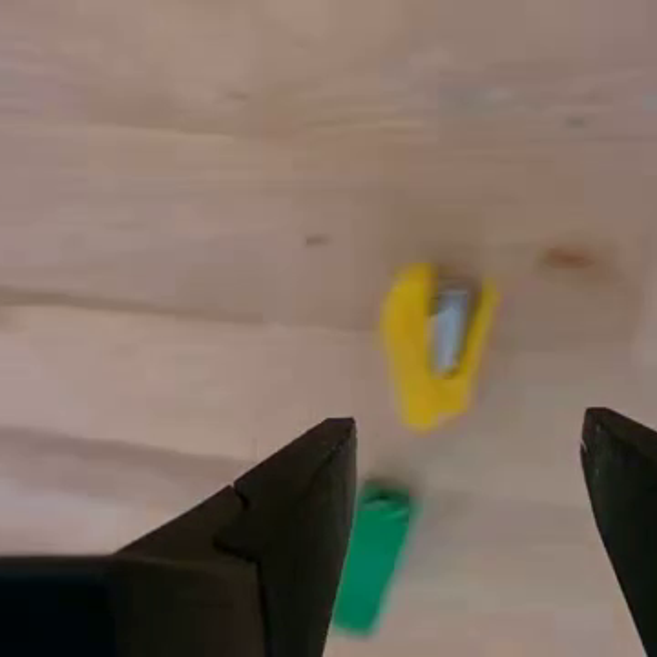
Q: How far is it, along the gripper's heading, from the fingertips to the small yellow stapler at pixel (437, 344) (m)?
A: around 0.035 m
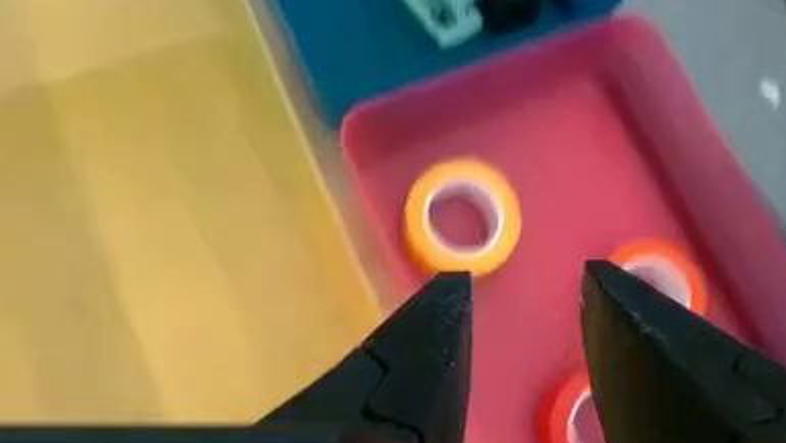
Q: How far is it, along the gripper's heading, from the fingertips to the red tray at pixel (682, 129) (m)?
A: around 0.258 m
